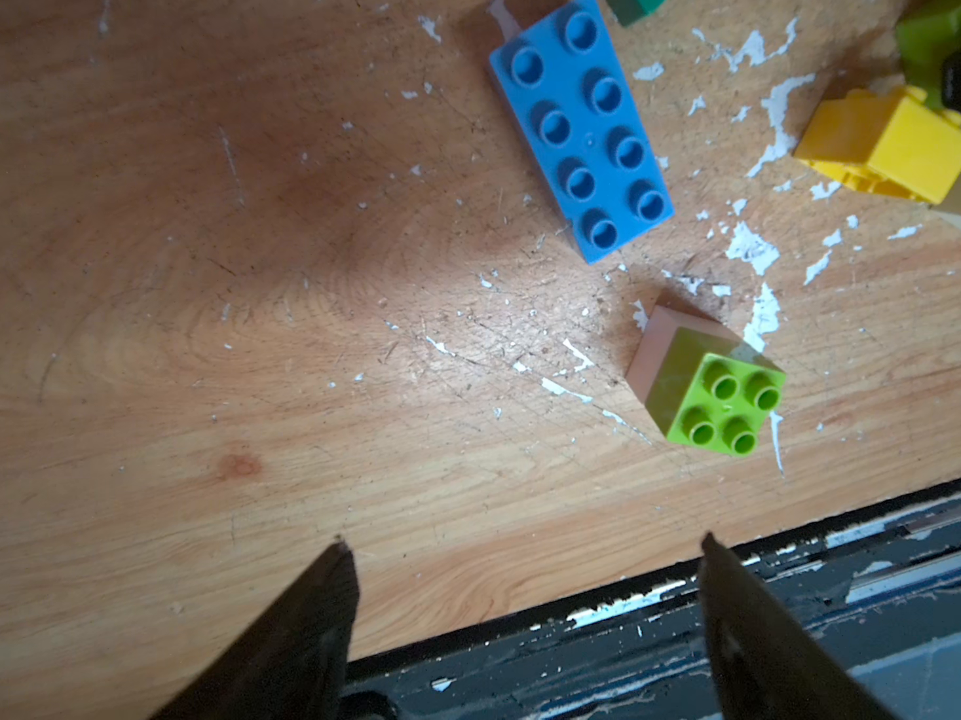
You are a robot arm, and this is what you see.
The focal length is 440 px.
| forward gap from the fingertips along the tool axis to the yellow brick @ x=891, y=148 (centimeters) | 7.2 |
| vertical gripper jog to the yellow brick @ x=891, y=148 in wrist frame (centimeters; count down as positive) | -7.1 |
| pre-approach gripper alignment for the lime green lego brick @ x=712, y=402 (centimeters; count right and down as positive) | [+6.2, +0.0] |
| TCP correction for the long blue eight-stud plastic brick @ x=559, y=72 (centimeters; positive means right and down) | [+1.0, -8.9] |
| gripper lateral delta to the yellow brick @ x=891, y=148 (centimeters; count right as positive) | +10.7 |
